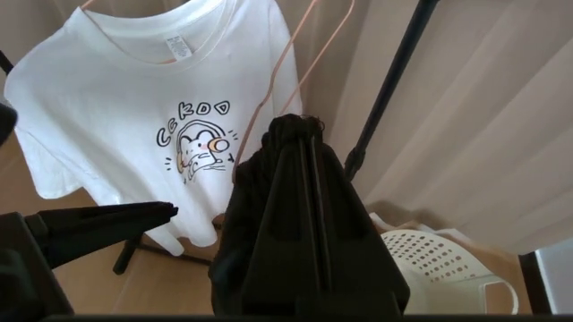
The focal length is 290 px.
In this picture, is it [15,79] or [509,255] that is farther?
[509,255]

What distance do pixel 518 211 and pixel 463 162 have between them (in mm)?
383

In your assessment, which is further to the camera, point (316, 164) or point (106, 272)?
point (106, 272)

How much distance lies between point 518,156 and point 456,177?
0.19 meters

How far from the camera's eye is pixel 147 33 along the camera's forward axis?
1.390 ft

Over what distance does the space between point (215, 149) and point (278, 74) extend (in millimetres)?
238

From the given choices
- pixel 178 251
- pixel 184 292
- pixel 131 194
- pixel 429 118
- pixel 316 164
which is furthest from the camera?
pixel 184 292

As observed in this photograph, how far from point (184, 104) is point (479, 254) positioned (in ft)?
4.77

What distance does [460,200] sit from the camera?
1.09 metres

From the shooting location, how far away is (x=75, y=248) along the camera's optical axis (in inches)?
6.54

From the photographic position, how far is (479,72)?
2.171 ft

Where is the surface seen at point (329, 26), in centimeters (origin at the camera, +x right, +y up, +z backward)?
(10.1, 31.6, -68.2)

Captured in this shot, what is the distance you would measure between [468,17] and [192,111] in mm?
577

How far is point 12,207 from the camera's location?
1.30m

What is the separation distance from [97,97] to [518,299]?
165.6cm

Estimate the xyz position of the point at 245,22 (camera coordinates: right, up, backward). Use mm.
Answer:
(-71, 240, -502)

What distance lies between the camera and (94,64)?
1.323ft

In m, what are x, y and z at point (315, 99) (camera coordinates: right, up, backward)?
(0.084, 0.182, -0.859)

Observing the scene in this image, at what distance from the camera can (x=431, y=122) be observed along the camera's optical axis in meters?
0.81

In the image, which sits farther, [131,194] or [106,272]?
[106,272]

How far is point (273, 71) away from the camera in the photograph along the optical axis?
0.61 meters

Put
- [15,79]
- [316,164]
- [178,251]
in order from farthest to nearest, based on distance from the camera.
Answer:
1. [178,251]
2. [15,79]
3. [316,164]

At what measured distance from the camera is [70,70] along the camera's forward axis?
0.39 metres
